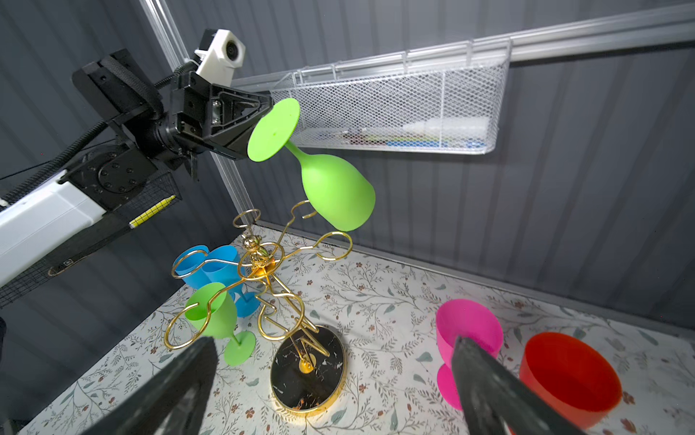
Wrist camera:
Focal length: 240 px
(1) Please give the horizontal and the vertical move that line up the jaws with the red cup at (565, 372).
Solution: 30.4 cm to the right and 23.0 cm down
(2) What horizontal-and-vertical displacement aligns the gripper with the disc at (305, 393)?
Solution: 5.1 cm to the left and 39.6 cm down
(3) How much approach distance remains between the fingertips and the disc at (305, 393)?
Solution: 20.0 cm
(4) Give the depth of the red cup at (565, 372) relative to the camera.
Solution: 31.7 cm
